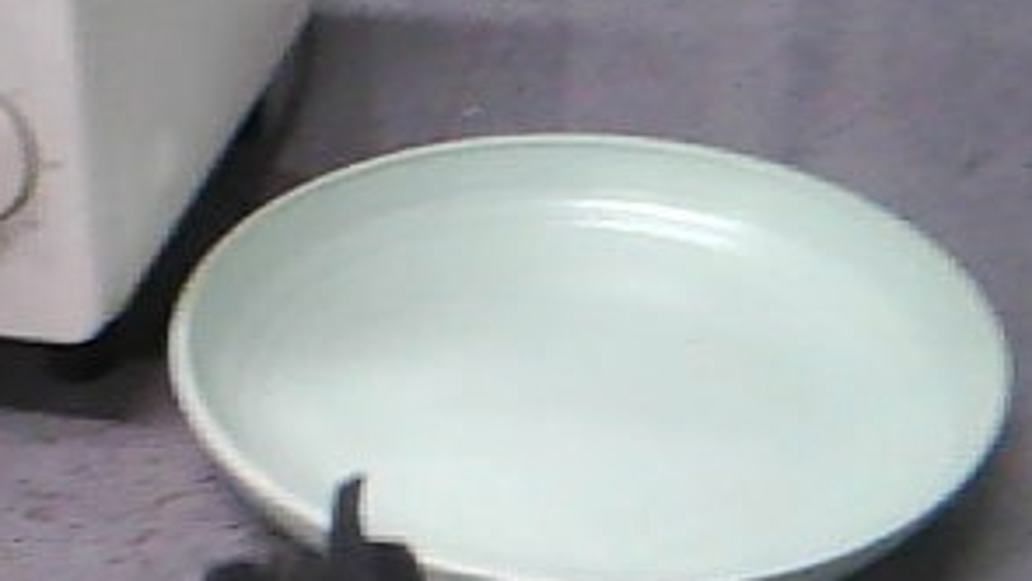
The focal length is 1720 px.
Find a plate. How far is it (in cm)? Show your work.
Location: (638, 379)
Endpoints: (173, 378), (1009, 378)
Size in pixels = 1009 - 173 = 836 px
Physical size ≈ 19.3 cm
Distance from the camera = focal length × physical size / size in pixels = 1720 × 19.3 / 836 = 39.7 cm
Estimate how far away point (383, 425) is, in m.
0.424
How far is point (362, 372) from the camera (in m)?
0.444
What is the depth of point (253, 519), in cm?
40.0
